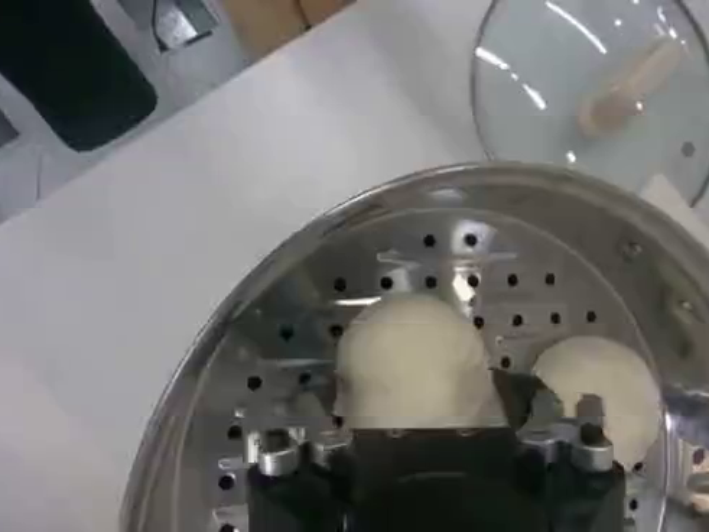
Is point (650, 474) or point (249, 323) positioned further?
point (650, 474)

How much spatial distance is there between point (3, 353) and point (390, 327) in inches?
11.99

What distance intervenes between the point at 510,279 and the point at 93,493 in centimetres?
33.0

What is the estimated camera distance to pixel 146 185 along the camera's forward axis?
37.7 centimetres

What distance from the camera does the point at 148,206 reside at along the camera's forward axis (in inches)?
14.78

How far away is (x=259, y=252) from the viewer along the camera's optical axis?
38.6 centimetres

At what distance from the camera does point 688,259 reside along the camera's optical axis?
0.204 metres

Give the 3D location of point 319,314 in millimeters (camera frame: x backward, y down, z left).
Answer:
(-239, 24, 17)

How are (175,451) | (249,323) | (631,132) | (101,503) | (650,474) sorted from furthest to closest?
(631,132) → (101,503) → (650,474) → (249,323) → (175,451)

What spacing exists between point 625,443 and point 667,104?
0.404 meters

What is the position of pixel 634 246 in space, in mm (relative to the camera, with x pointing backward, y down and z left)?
(-229, -10, -144)

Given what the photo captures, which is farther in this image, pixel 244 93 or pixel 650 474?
pixel 244 93

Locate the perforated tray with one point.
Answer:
(290, 312)

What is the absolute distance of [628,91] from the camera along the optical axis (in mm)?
386

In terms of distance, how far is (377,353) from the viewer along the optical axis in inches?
7.66

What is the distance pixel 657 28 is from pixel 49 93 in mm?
857

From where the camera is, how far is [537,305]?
263 mm

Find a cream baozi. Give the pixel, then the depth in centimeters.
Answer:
(415, 362), 18.9 centimeters

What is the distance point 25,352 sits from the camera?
35.2 centimetres
